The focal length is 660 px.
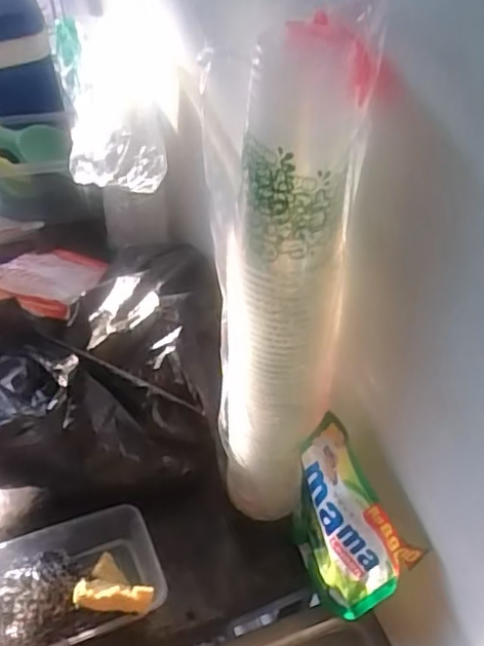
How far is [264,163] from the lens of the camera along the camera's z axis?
432mm

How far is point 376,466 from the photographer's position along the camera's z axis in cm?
55.3

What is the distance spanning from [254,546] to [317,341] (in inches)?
11.61

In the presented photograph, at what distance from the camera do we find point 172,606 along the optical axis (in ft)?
2.173

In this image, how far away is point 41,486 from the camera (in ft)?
2.279

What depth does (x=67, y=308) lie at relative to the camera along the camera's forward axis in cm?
81.1

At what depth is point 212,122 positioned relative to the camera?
1.496ft

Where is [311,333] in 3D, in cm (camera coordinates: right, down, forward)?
(5.6, 0.8, 52.8)

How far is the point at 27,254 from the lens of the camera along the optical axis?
963 millimetres

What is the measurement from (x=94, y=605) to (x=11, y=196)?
0.695m

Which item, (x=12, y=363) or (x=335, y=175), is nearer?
(x=335, y=175)

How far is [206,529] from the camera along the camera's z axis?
73.0 centimetres

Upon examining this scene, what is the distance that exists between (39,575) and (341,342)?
0.358m

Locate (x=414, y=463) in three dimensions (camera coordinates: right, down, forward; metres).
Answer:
(0.136, 0.111, 0.513)

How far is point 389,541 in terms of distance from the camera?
20.81 inches

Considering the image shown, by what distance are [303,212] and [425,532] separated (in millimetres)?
272

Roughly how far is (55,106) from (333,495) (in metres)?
0.801

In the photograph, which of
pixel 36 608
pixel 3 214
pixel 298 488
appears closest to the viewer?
pixel 36 608

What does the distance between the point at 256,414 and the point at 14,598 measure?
0.278m

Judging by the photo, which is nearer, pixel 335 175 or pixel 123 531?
pixel 335 175

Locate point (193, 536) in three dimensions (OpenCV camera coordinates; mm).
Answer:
(-54, 236, 724)

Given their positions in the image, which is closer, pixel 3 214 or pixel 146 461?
pixel 146 461

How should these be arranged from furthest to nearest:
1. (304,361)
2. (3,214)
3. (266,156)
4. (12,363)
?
1. (3,214)
2. (12,363)
3. (304,361)
4. (266,156)
